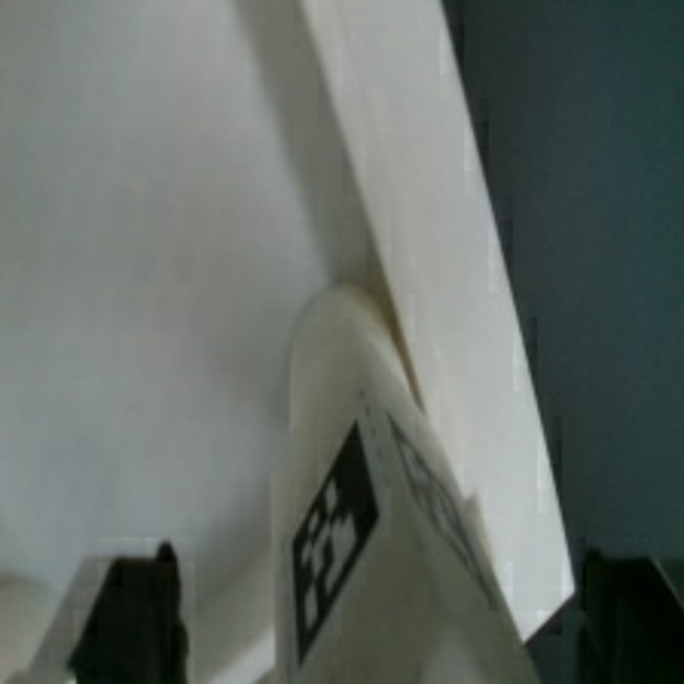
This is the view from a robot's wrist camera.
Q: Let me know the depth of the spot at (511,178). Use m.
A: 0.149 meters
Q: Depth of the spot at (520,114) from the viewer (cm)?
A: 14.6 centimeters
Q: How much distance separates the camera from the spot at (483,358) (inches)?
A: 5.1 inches
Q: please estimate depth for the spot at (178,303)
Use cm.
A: 14.5 centimeters
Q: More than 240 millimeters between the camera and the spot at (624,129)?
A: No
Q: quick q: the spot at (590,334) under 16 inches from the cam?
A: Yes
